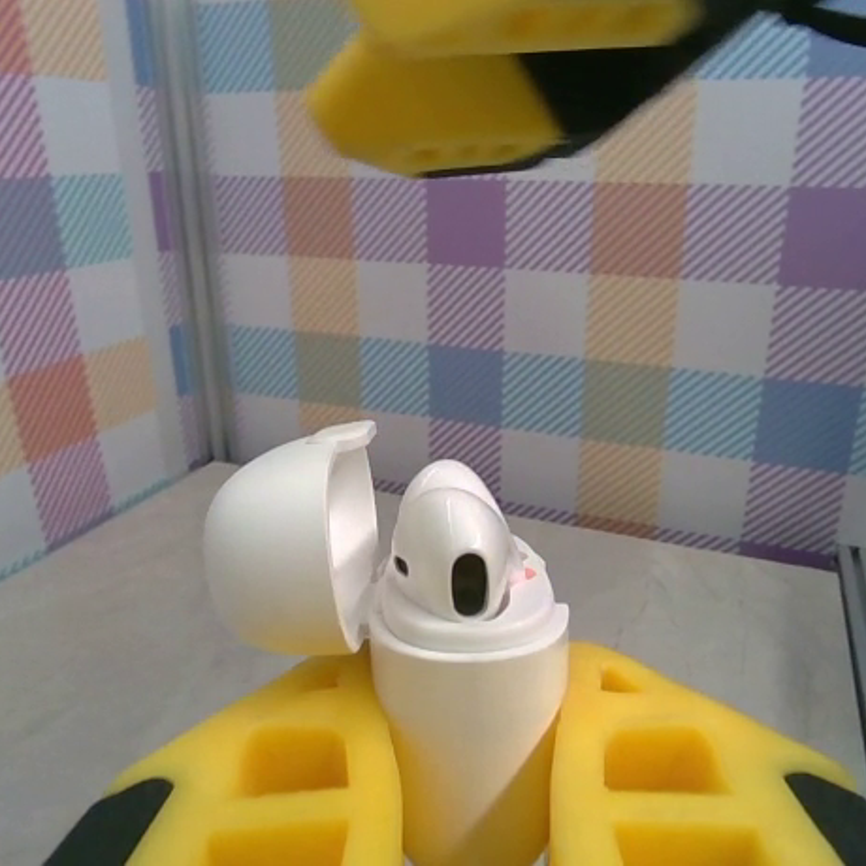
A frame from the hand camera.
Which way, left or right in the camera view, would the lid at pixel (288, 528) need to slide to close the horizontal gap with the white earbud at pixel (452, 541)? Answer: right
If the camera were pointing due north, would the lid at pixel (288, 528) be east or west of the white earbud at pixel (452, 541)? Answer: west
